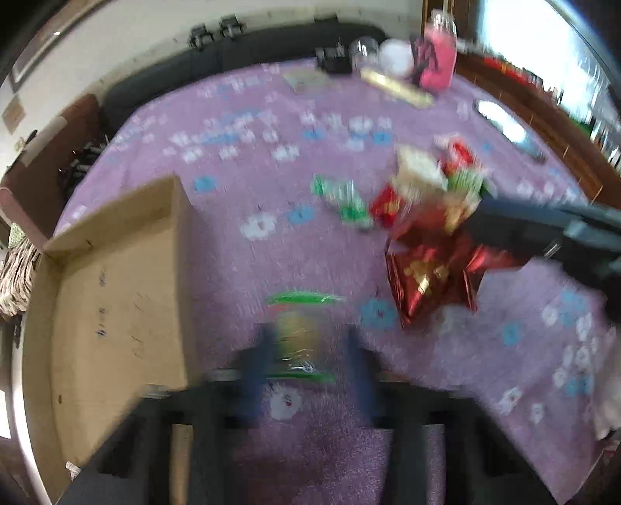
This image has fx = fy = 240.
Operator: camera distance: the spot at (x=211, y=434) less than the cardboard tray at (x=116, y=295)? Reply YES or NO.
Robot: YES
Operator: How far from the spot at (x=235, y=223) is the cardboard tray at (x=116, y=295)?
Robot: About 11.7cm, straight-line.
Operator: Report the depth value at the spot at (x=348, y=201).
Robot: Depth: 16.3cm.
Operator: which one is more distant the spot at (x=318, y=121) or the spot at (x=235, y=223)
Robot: the spot at (x=318, y=121)
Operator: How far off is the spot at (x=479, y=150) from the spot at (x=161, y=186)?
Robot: Estimated: 35.9cm.
